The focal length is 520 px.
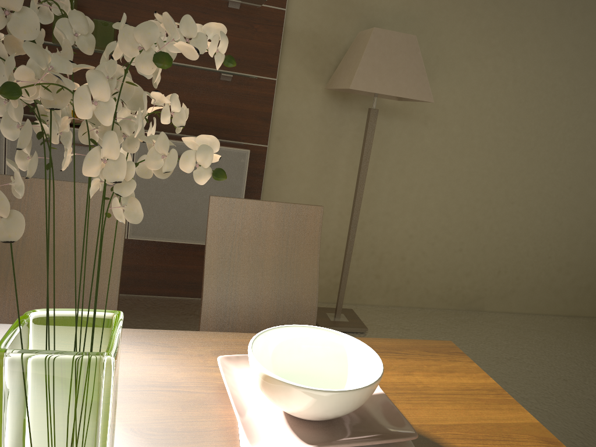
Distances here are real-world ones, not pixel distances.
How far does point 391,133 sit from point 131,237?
70.1 inches

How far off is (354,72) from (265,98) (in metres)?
0.64

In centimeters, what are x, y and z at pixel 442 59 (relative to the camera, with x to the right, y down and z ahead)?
(95, -107, 338)

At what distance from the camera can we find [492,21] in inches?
134

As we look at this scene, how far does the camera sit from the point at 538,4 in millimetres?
3435

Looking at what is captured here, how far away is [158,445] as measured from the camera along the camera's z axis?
0.76 meters

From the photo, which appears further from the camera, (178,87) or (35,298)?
(178,87)

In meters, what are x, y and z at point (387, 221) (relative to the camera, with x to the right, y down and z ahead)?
(0.62, -0.01, 3.58)

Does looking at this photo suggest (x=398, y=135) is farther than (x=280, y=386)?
Yes

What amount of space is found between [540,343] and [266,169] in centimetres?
219

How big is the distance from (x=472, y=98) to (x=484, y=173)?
537mm

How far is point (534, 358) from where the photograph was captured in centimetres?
323

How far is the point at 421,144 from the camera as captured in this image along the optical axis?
3.50 m

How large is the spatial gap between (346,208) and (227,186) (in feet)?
3.11

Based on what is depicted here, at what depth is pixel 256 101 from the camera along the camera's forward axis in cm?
315

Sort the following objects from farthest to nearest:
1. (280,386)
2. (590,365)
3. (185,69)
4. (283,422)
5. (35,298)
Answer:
(590,365), (185,69), (35,298), (283,422), (280,386)

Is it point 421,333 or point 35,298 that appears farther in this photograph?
point 421,333

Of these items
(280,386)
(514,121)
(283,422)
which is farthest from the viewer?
(514,121)

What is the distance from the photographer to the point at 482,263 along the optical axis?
3.84 m

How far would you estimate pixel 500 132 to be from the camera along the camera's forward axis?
142 inches

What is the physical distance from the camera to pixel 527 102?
11.8 ft

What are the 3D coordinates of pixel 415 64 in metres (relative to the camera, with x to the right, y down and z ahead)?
(0.65, -0.88, 2.84)

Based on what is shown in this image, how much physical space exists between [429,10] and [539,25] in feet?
2.66
